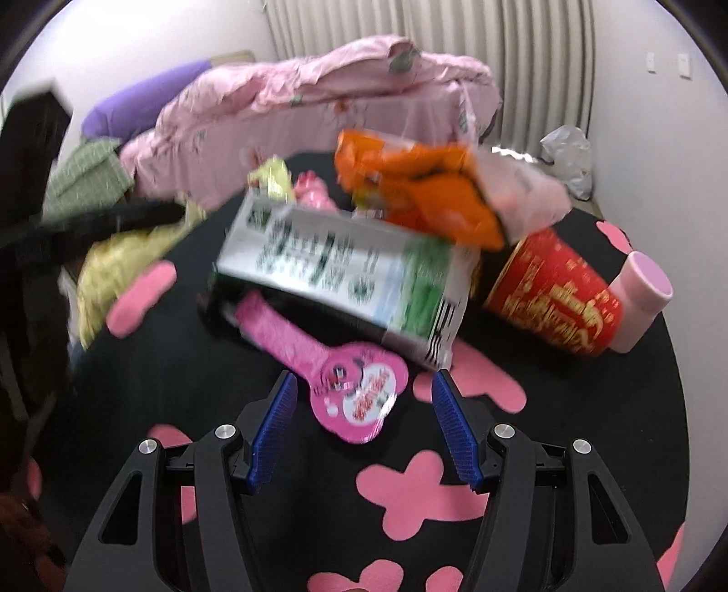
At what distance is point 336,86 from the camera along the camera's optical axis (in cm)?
42.5

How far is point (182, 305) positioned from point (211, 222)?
5.11 inches

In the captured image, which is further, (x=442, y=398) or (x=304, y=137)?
(x=304, y=137)

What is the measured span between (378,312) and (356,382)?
0.124ft

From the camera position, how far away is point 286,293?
152mm

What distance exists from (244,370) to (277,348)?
0.118ft

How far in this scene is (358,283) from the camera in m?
0.152

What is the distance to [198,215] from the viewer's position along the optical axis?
33.6cm

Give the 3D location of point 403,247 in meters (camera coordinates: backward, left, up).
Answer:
(-0.151, -0.021, 0.032)

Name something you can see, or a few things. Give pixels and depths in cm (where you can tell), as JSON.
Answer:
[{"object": "pink paddle-shaped foil wrapper", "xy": [355, 392], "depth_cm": 13.6}, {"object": "pink cylindrical cup", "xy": [644, 296]}]

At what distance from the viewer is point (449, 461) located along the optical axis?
0.124 m

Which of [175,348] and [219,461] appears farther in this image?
[175,348]

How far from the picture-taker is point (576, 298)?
0.421 ft

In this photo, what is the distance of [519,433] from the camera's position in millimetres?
72

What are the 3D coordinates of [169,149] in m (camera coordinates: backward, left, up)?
(-0.782, 0.773, 0.620)

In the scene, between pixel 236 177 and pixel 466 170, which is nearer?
pixel 466 170

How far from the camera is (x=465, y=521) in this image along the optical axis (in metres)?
0.101

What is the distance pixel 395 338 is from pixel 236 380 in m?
0.098
